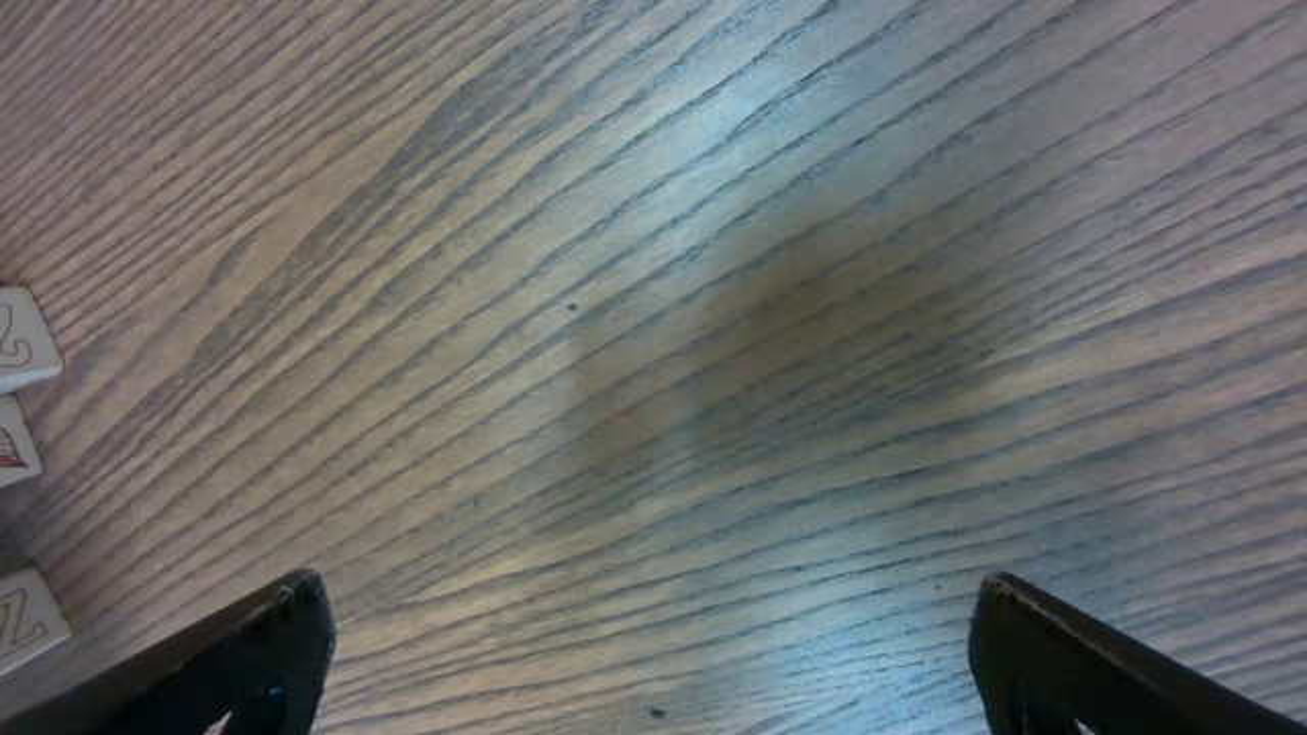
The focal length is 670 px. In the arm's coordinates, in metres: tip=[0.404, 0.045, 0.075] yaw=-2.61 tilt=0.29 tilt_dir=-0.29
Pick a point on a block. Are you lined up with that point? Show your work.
Block: pixel (37, 366)
Spot straight below the gripper: (709, 433)
Offset right in the picture: about -0.216 m
Offset up in the picture: about 0.007 m
Picture right, in the arm's axes = (cos(yaw), sin(yaw)) = (cos(-2.61), sin(-2.61)) = (-0.862, -0.507)
Picture up, in the arm's axes = (-sin(yaw), cos(yaw)) = (0.507, -0.862)
Move = offset right * picture right + offset up * picture up = -0.216 * (-0.862, -0.507) + 0.007 * (0.507, -0.862) = (0.190, 0.103) m
New position = tip + move = (0.404, 0.045) + (0.190, 0.103) = (0.594, 0.148) m
Distance to move = sqrt(0.190^2 + 0.103^2) = 0.216 m
Lined up (within 0.02 m)? 0.216 >= 0.02, so no
